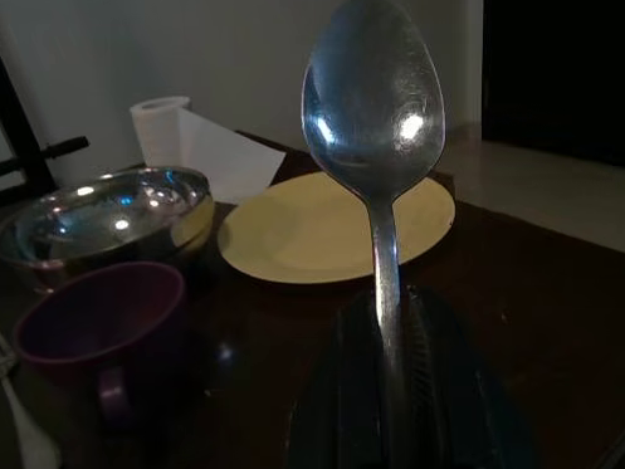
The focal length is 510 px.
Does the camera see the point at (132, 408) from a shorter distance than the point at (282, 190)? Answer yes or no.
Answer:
Yes
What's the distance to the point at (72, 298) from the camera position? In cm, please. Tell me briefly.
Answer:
Roughly 33.3 centimetres.
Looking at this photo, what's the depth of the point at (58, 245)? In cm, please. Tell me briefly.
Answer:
Roughly 43.6 centimetres.
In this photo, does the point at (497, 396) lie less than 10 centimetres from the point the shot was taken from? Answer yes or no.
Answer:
Yes
